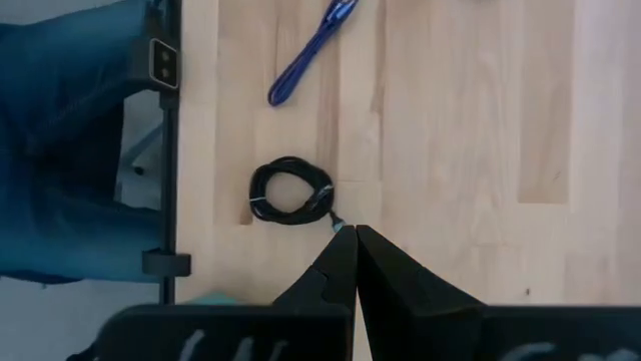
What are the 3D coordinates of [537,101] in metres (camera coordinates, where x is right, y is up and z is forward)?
(0.210, 0.080, 0.319)

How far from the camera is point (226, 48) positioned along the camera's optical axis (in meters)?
0.357

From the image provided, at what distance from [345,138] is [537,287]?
0.244m

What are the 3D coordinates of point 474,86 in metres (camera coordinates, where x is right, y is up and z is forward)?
(0.150, 0.096, 0.326)

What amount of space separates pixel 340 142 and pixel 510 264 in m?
0.211

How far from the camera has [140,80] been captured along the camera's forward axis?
0.317 meters

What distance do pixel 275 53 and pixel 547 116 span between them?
0.935 feet

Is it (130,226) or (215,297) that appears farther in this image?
(130,226)

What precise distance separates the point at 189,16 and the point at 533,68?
1.211ft

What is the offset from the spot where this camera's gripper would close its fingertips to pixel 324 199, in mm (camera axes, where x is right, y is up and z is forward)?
(-12, 1, 219)

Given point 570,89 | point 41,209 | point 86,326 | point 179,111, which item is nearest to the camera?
point 570,89

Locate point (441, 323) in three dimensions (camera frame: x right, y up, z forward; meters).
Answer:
(0.016, -0.020, 0.045)

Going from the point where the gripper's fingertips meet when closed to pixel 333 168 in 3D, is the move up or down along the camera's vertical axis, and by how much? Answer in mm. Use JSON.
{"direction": "up", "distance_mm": 32}

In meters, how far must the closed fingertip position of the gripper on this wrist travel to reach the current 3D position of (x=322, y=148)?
0.242

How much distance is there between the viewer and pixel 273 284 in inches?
13.85

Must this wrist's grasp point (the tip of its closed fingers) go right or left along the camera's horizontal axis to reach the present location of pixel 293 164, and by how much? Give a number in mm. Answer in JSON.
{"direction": "left", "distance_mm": 43}

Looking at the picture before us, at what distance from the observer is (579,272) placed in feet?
1.036

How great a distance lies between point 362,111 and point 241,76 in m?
0.137

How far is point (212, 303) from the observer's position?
33.8 cm

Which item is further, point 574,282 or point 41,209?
point 41,209

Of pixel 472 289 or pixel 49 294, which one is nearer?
pixel 472 289

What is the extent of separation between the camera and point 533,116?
319 mm

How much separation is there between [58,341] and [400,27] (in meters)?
1.661

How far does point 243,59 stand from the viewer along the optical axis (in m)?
0.354

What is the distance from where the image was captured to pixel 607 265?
313 millimetres

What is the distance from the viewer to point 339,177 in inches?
13.51

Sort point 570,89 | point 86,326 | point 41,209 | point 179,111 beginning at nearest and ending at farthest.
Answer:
1. point 570,89
2. point 179,111
3. point 41,209
4. point 86,326
